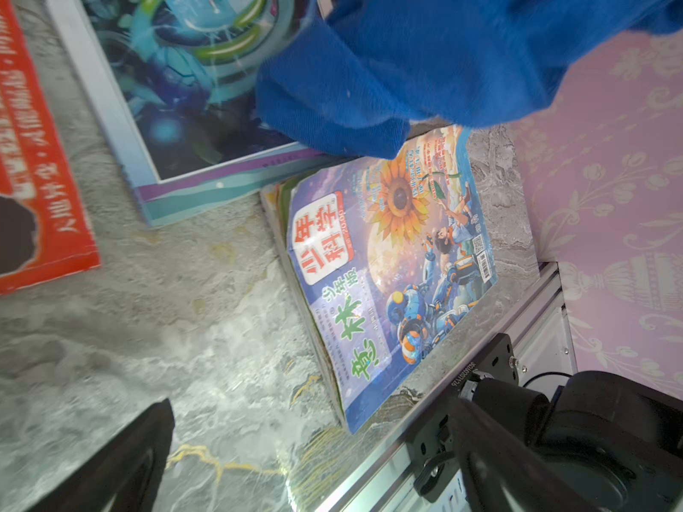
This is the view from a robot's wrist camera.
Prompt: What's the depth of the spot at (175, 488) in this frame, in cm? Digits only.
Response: 15.6

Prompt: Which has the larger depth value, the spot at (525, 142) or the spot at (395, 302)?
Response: spot at (525, 142)

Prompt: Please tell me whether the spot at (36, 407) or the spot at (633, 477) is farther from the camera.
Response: spot at (633, 477)

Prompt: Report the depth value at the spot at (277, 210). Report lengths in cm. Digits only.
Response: 18.4

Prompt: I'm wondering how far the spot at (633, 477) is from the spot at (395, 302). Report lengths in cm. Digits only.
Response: 19.1

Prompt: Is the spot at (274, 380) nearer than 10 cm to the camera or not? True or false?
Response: False.

